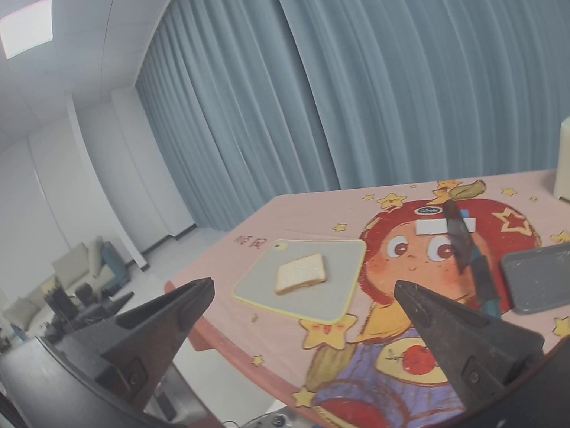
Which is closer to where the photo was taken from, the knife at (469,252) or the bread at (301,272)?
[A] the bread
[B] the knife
B
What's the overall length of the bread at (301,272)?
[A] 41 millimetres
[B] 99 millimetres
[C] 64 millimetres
B
